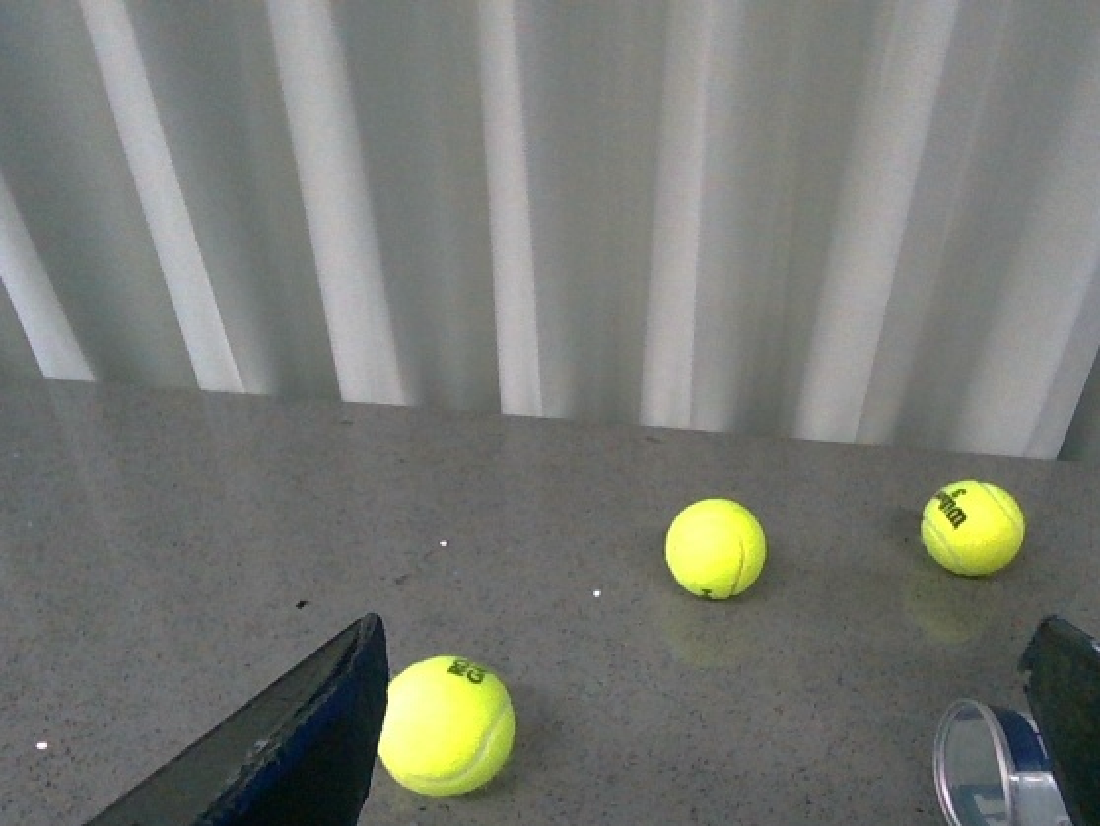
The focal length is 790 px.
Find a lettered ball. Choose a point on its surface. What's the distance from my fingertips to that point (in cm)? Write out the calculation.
Where the fingertips would meet: at (699, 650), depth ≈ 10.2 cm
Lettered ball: at (974, 521), depth ≈ 53.7 cm
Ahead = object depth - fingertip depth = 53.7 - 10.2 = 43.5 cm
Right of the fingertips ≈ 22.7 cm
Down from the fingertips ≈ 0.4 cm
Straight-line distance = sqrt(ahead^2 + right^2 + down^2) = sqrt(43.5^2 + 22.7^2 + 0.4^2) = 49.1 cm
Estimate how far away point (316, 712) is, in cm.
8.0
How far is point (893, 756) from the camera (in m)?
0.428
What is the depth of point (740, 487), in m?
0.660
